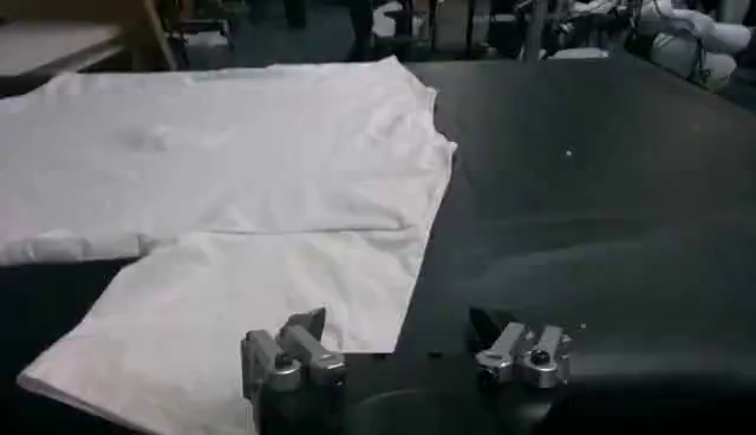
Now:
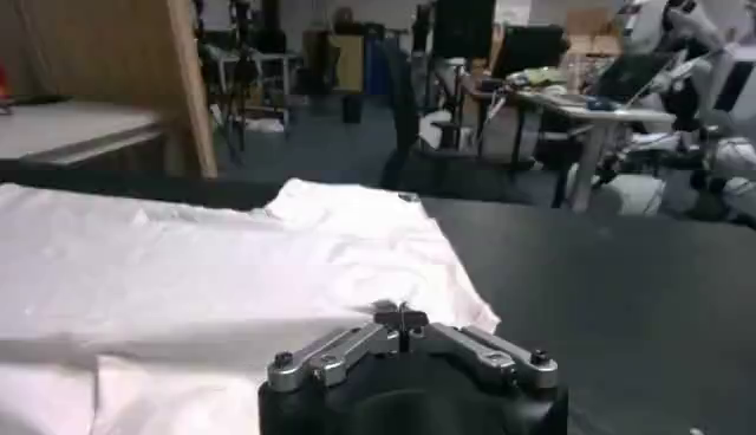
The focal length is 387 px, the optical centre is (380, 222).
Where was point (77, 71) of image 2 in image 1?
out of view
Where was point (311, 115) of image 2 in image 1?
[253, 22]
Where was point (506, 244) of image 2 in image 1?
[460, 84]
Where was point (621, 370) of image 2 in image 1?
[532, 135]
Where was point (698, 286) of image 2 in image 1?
[589, 93]
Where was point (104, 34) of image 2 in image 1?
out of view
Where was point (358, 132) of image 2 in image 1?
[306, 38]
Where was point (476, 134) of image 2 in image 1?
[428, 22]
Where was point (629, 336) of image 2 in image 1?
[539, 121]
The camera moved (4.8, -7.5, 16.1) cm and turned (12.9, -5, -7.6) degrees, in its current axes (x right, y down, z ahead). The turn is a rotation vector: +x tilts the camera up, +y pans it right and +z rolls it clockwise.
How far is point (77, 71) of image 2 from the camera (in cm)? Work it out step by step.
In image 1: out of view, so can't triangulate
Depth ≈ 135.3 cm
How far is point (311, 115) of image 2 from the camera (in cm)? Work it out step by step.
In image 1: (253, 22)
Lens distortion: small
Without the rotation = (253, 22) rotated by (-12.9, 5, 7.6) degrees = (318, 114)
Disparity in x = 318 − 311 = 7 px, too small to triangulate
Depth ≈ 536.1 cm
